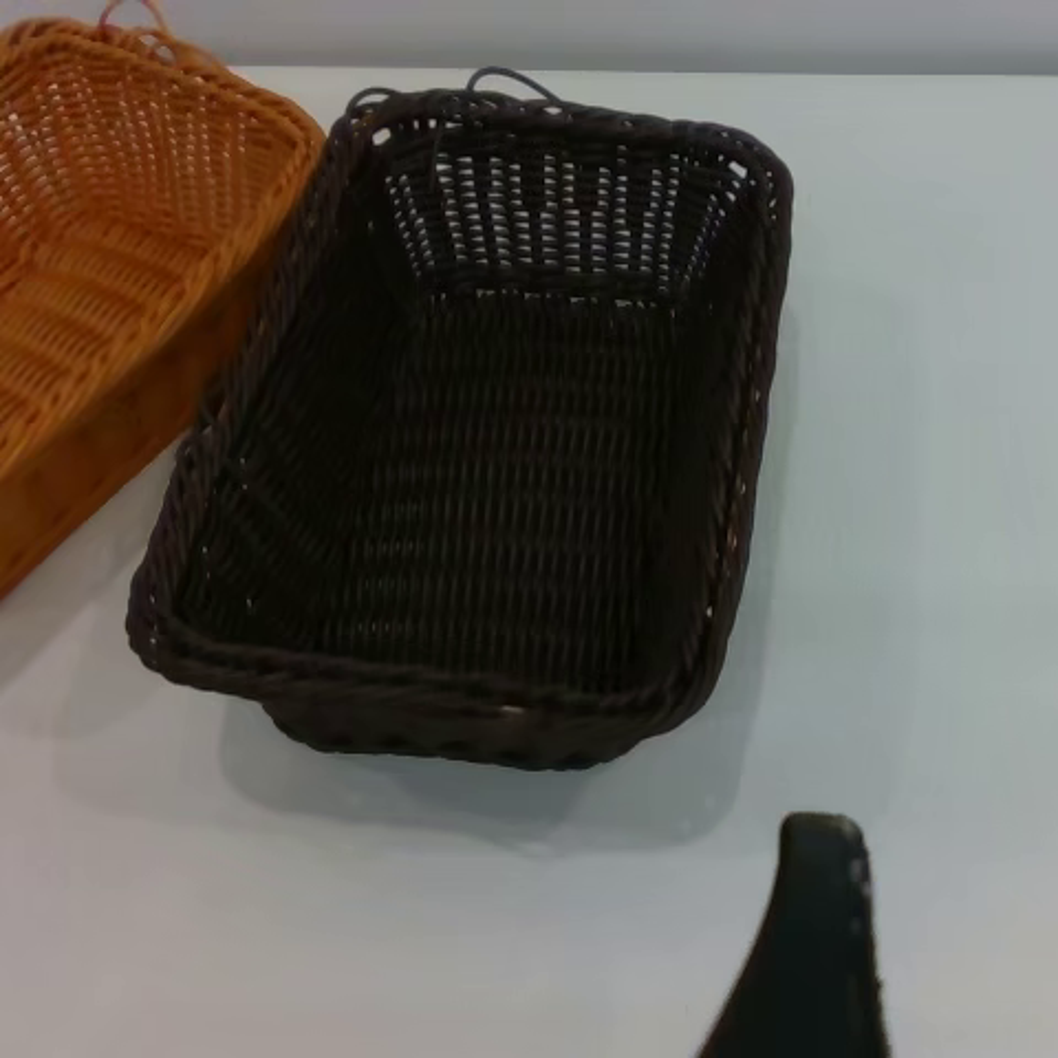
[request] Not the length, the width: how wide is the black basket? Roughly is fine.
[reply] 205 mm
